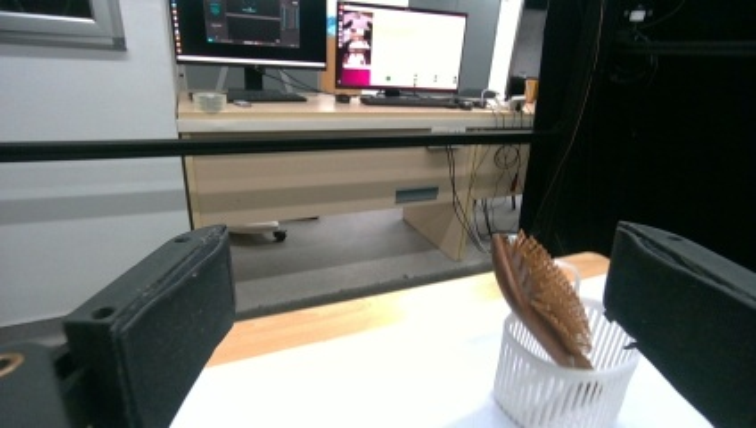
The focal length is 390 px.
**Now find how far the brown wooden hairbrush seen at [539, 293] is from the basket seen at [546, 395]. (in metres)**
Somewhere around 0.120 metres.

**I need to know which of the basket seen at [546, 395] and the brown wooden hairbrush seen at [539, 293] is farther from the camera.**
Farther: the basket

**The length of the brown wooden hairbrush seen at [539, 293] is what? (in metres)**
My estimate is 0.131 metres.

